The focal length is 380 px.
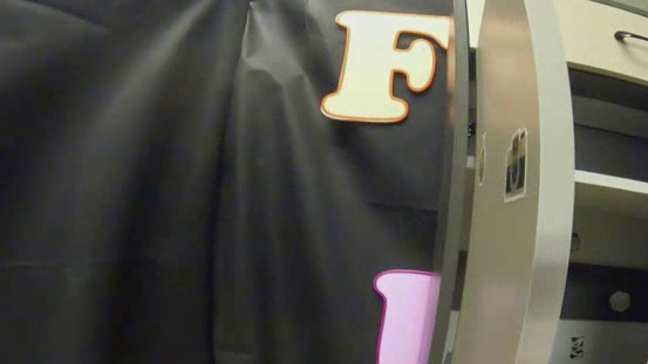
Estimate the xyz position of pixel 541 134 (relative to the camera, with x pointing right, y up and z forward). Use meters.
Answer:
(0.089, 0.027, 0.137)

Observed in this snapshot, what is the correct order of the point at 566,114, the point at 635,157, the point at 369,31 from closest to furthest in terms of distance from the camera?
the point at 566,114
the point at 635,157
the point at 369,31

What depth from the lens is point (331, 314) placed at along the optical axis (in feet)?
2.341

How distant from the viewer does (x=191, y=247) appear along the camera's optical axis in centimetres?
65.7

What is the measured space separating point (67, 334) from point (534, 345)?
52.7 cm

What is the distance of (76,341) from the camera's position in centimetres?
39.1

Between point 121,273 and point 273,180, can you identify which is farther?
point 273,180

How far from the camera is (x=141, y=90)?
0.542m

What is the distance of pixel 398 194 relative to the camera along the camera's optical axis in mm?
702

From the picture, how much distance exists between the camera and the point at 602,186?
1.128ft

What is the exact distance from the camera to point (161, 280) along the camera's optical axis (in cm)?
57.4

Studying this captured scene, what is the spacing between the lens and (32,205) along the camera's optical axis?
36.1 centimetres

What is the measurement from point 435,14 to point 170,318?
2.849 ft

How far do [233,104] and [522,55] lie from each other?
0.679m

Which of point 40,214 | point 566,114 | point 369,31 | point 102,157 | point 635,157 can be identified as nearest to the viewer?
point 566,114

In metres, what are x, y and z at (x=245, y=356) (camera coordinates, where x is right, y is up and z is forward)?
(-0.174, -0.410, 0.699)

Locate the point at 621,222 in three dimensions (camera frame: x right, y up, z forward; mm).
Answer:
(568, -56, 552)

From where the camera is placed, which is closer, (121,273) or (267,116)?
(121,273)

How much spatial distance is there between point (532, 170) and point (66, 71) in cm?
53.6

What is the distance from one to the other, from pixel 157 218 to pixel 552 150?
0.584m

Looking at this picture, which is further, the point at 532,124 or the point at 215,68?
the point at 215,68

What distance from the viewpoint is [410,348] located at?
0.650 m

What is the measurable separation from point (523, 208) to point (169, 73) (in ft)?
2.039
